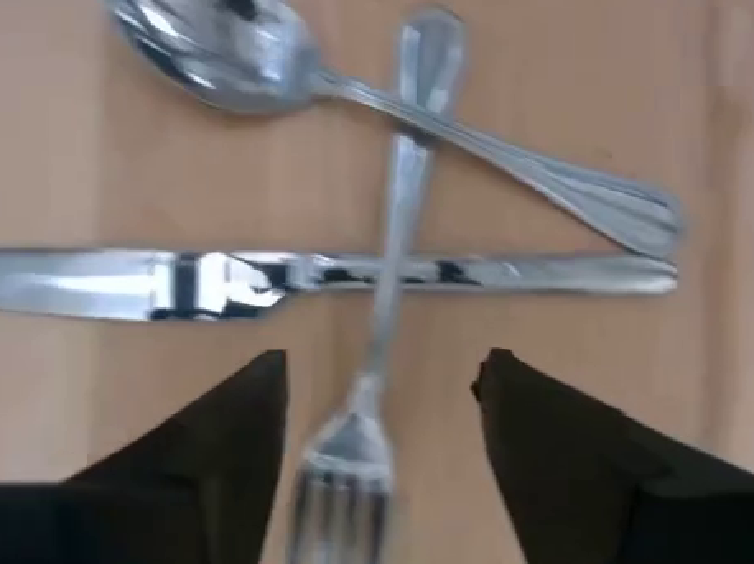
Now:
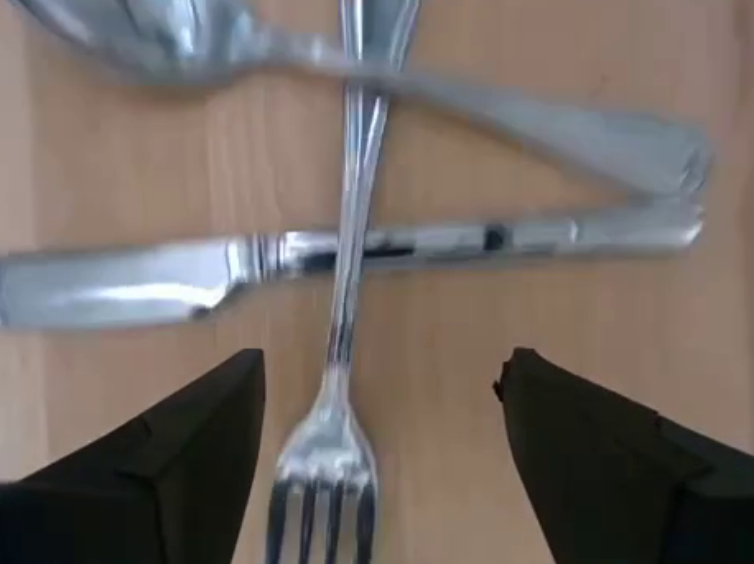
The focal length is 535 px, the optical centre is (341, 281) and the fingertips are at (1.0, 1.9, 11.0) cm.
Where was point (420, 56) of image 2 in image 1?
[461, 109]
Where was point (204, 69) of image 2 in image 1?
[270, 97]
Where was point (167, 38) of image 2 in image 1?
[243, 66]
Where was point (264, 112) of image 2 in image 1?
[320, 142]
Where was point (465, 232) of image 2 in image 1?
[486, 264]
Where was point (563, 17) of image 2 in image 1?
[578, 91]
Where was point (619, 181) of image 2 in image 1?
[613, 235]
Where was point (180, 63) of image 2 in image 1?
[249, 88]
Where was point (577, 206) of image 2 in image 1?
[577, 252]
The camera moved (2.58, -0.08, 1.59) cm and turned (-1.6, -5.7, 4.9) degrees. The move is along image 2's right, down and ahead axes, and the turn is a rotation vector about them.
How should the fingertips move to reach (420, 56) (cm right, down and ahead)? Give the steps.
Same point in image 1: (461, 109)
Lens distortion: small
With the camera's turn undone = (461, 109) rotated by (1.6, 5.7, -4.9) degrees = (503, 75)
Parallax in x = 503 − 420 = 83 px
Pixels from centre = 503 − 341 = 162 px
Depth = (focal length × move right − pixels from centre × move ahead) ÷ parallax = (535 × 2.58 − 162 × 1.59) ÷ 83 = (1380.3 − 257.58) ÷ 83 = 1122.72 ÷ 83 = 13.5 cm
Right of the camera = (x − centre x) × depth ÷ focal length = (420 − 341) × 13.5 ÷ 535 = 2.0 cm
Down from the camera = (y − centre y) × depth ÷ focal length = (56 − 281) × 13.5 ÷ 535 = -5.7 cm
Offset = (right, down, depth) − fingertips = (2.0, -5.7, 13.5) − (1.0, 1.9, 11.0) = (1.0, -7.6, 2.5) cm
Between the fingers? no
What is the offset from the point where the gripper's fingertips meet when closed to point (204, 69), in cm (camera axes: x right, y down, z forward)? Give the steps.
Same point in image 1: (270, 97)
Lens distortion: small
With the camera's turn undone = (270, 97) rotated by (1.6, 5.7, -4.9) degrees = (307, 87)
Parallax in x = 307 − 204 = 103 px
Pixels from centre = 307 − 341 = -34 px
Depth = (focal length × move right − pixels from centre × move ahead) ÷ parallax = (535 × 2.58 − (-34) × 1.59) ÷ 103 = (1380.3 − (-54.06)) ÷ 103 = 1434.36 ÷ 103 = 13.9 cm
Right of the camera = (x − centre x) × depth ÷ focal length = (204 − 341) × 13.9 ÷ 535 = -3.6 cm
Down from the camera = (y − centre y) × depth ÷ focal length = (69 − 281) × 13.9 ÷ 535 = -5.5 cm
Offset = (right, down, depth) − fingertips = (-3.6, -5.5, 13.9) − (1.0, 1.9, 11.0) = (-4.6, -7.4, 2.9) cm
Between the fingers? no
